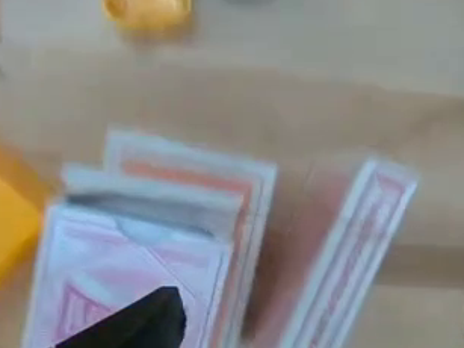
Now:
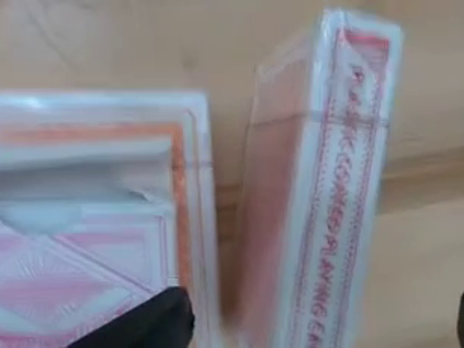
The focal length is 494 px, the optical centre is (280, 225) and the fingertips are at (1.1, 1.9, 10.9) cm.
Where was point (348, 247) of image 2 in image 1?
[342, 314]
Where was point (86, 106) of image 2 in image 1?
[192, 158]
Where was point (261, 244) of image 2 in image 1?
[286, 284]
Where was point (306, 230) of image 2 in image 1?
[317, 292]
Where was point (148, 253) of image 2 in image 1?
[207, 275]
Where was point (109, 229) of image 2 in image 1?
[185, 252]
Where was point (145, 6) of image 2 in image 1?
[253, 91]
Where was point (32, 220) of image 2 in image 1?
[138, 233]
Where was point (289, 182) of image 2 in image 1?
[314, 256]
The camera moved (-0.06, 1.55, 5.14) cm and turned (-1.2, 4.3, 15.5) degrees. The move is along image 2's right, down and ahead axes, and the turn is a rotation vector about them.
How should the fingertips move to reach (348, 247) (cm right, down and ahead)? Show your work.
Same point in image 1: (342, 314)
Lens distortion: small
Without the rotation = (342, 314) rotated by (1.2, -4.3, -15.5) degrees = (325, 288)
Shift in y = 288 - 247 = 41 px
Pixels from centre = 288 - 225 = 63 px
Depth = (focal length * move down - pixels from centre * move ahead) / shift = (494 * 1.55 - 63 * 5.14) / 41 = (765.7 - 323.82) / 41 = 441.88 / 41 = 10.8 cm
Right of the camera = (x - centre x) * depth / focal length = (348 - 280) * 10.8 / 494 = 1.5 cm
Down from the camera = (y - centre y) * depth / focal length = (247 - 225) * 10.8 / 494 = 0.5 cm
From the fingertips = (right, down, depth) - fingertips = (1.5, 0.5, 10.8) - (1.1, 1.9, 10.9) = (0.4, -1.4, -0.1) cm
Would the fingertips close on that exact spot? maybe
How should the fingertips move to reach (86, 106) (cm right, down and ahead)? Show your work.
Same point in image 1: (192, 158)
Lens distortion: small
Without the rotation = (192, 158) rotated by (1.2, -4.3, -15.5) degrees = (137, 178)
Shift in y = 178 - 106 = 72 px
Pixels from centre = 178 - 225 = -47 px
Depth = (focal length * move down - pixels from centre * move ahead) / shift = (494 * 1.55 - (-47) * 5.14) / 72 = (765.7 - (-241.58)) / 72 = 1007.28 / 72 = 14.0 cm
Right of the camera = (x - centre x) * depth / focal length = (86 - 280) * 14.0 / 494 = -5.5 cm
Down from the camera = (y - centre y) * depth / focal length = (106 - 225) * 14.0 / 494 = -3.4 cm
From the fingertips = (right, down, depth) - fingertips = (-5.5, -3.4, 14.0) - (1.1, 1.9, 10.9) = (-6.6, -5.3, 3.1) cm
Would the fingertips close on that exact spot? no
